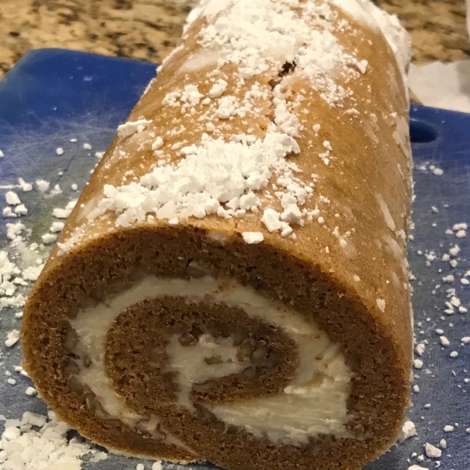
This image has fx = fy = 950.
Check the length of the white filling swirl. I need it in centimetres. No need to be exact.
Around 6 cm long.
